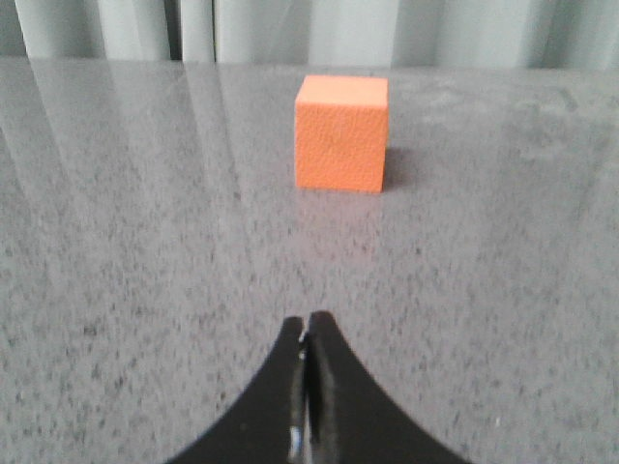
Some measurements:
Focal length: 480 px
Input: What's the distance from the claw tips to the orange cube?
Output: 8.2 inches.
